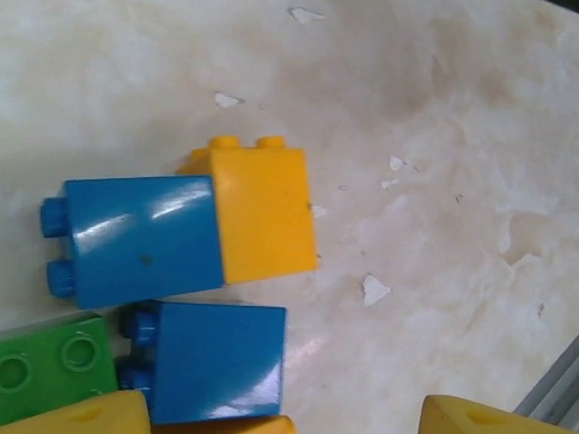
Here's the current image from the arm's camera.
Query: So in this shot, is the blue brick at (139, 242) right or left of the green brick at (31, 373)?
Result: right
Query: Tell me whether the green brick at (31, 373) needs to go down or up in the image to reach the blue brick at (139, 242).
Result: up
